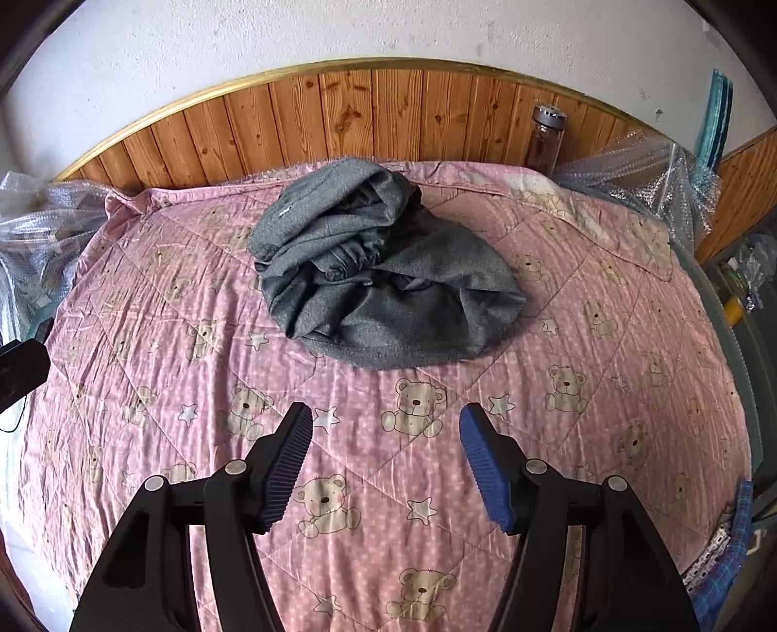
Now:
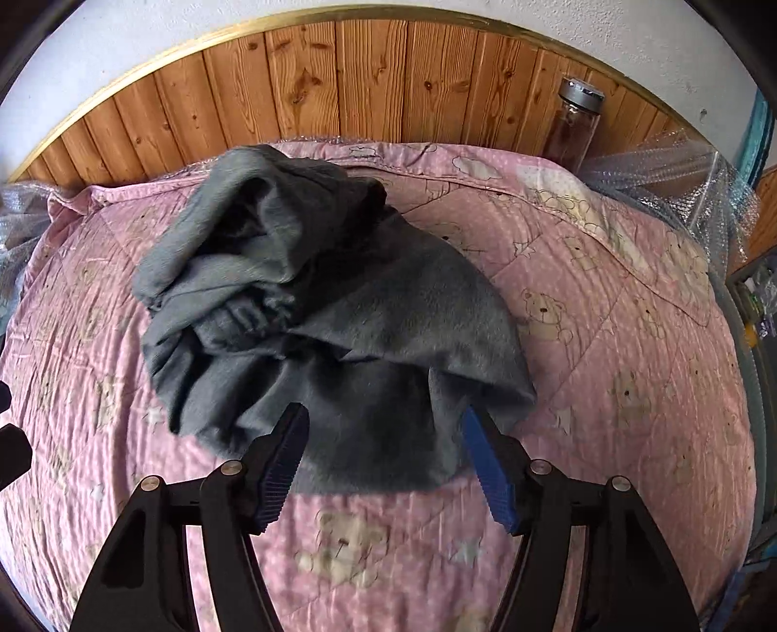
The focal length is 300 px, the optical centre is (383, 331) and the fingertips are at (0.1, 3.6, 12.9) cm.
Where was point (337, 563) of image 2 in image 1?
[413, 417]
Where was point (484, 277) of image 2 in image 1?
[487, 244]
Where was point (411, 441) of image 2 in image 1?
[453, 331]
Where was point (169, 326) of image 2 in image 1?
[296, 260]
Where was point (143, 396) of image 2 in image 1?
[246, 328]
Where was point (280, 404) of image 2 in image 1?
[372, 307]
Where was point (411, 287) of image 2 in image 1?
[443, 245]
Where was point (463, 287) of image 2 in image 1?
[474, 246]
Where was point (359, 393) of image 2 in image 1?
[419, 304]
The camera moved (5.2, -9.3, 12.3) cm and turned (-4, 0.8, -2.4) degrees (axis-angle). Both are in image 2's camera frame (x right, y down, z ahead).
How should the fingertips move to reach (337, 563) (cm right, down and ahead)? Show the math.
Same point in image 1: (413, 417)
Lens distortion: too large to triangulate
Depth ≈ 15.7 cm
Right of the camera ≈ -3.1 cm
Down from the camera ≈ 15.7 cm
From the fingertips = (right, down, depth) - fingertips = (-3.1, 15.7, 15.7) - (0.1, 3.6, 12.9) = (-3.2, 12.1, 2.8) cm
If I closed now, would that point be between the fingertips? no
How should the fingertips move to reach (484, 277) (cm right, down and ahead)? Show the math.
Same point in image 1: (487, 244)
Lens distortion: too large to triangulate
Depth ≈ 24.5 cm
Right of the camera ≈ 8.7 cm
Down from the camera ≈ -4.6 cm
From the fingertips = (right, down, depth) - fingertips = (8.7, -4.6, 24.5) - (0.1, 3.6, 12.9) = (8.6, -8.2, 11.6) cm
If I closed now, would that point be between the fingertips? no
